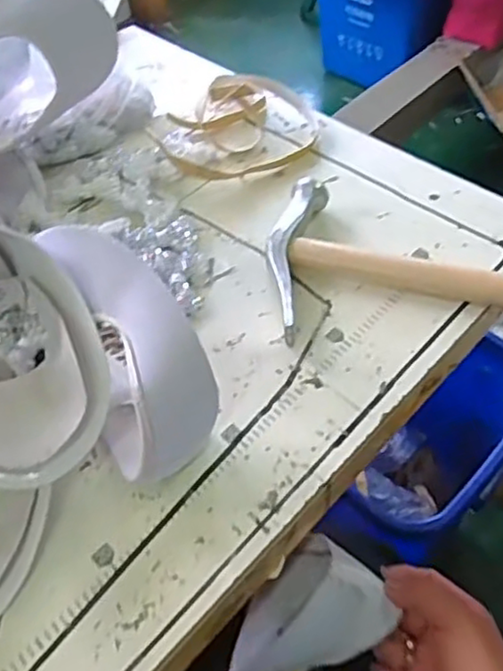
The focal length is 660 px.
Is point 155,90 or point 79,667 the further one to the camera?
point 155,90

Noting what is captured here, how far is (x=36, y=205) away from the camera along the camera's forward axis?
538 mm

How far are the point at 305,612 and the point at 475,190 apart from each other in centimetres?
33.7

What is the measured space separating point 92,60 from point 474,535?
940 millimetres

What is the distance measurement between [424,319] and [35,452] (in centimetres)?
26.3

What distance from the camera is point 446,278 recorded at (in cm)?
46.5

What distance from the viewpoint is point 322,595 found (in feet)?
1.519

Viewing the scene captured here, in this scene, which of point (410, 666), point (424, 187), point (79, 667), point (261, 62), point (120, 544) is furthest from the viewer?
point (261, 62)

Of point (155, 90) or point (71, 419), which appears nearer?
point (71, 419)

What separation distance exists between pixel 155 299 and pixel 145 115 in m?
0.302

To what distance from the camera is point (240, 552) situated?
0.379 meters

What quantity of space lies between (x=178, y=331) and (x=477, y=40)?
5.074ft

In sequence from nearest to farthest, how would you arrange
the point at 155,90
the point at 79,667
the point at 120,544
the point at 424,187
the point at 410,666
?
the point at 79,667 < the point at 120,544 < the point at 410,666 < the point at 424,187 < the point at 155,90

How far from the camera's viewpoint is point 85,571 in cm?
37.8

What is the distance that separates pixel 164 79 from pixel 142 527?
1.529ft

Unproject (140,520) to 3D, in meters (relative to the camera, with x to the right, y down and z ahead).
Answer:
(-0.064, 0.104, 0.394)

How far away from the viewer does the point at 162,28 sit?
87.57 inches

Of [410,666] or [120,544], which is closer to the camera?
[120,544]

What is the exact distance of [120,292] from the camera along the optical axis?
1.257ft

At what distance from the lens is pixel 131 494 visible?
402mm

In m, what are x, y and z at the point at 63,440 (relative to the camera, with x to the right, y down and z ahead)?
(-0.103, 0.057, 0.371)

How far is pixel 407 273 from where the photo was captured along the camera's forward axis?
0.472 meters

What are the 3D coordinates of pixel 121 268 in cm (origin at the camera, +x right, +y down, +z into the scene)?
(-7.6, -4.0, 38.5)
